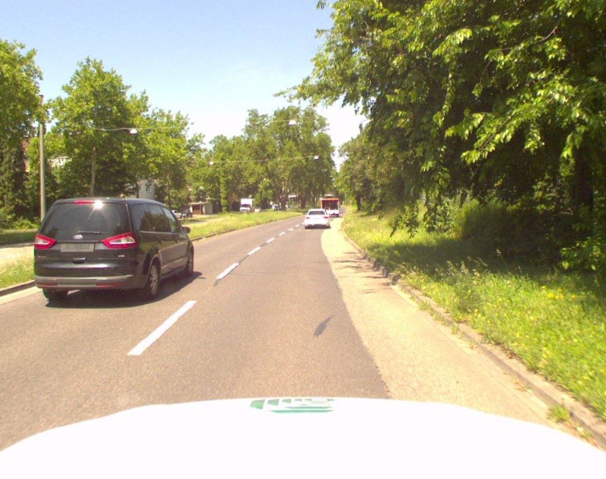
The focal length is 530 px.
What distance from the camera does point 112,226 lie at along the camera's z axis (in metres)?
7.44

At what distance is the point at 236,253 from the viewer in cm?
1820

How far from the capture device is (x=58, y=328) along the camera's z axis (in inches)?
268

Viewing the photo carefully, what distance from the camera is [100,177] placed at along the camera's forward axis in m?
46.3

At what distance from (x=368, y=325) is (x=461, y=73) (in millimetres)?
4110

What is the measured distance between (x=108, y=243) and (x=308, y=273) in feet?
19.3

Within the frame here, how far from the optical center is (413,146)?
10.4 m

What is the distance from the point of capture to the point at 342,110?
13.5 metres

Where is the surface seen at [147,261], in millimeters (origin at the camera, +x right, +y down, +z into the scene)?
(-2543, 344, 8472)

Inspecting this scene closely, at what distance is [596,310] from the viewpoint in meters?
6.40

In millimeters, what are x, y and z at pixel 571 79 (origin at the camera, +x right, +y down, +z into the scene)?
(4445, -2637, 8731)

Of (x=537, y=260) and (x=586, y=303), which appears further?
(x=537, y=260)

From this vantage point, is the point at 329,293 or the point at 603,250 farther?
the point at 329,293

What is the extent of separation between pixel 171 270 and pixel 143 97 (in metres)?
47.3

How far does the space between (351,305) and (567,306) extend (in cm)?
323

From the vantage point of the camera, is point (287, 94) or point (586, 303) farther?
point (287, 94)

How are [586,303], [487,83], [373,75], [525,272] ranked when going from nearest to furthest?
1. [586,303]
2. [487,83]
3. [373,75]
4. [525,272]

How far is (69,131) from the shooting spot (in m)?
41.5

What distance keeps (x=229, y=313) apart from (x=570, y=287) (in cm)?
477

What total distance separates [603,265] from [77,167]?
45165 mm

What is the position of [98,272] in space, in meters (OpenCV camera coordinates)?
(-2.87, 0.45, 7.29)

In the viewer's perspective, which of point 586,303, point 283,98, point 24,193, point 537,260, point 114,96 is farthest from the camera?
point 24,193

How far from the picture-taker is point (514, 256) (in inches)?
461
